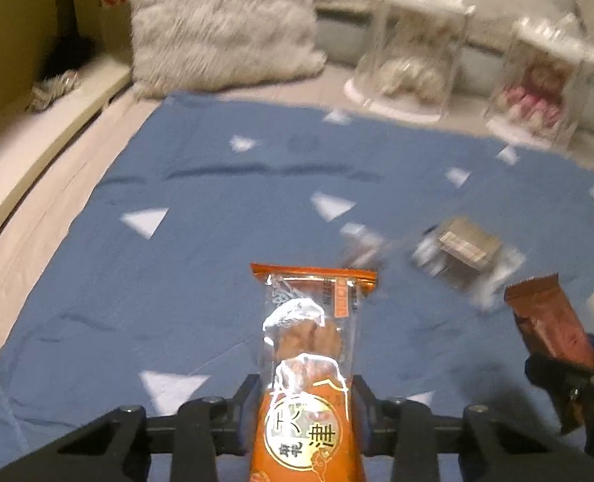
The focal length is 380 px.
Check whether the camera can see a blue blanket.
yes
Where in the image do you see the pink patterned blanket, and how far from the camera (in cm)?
not visible
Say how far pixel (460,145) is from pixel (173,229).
41.0 cm
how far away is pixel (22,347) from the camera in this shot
20.9 cm
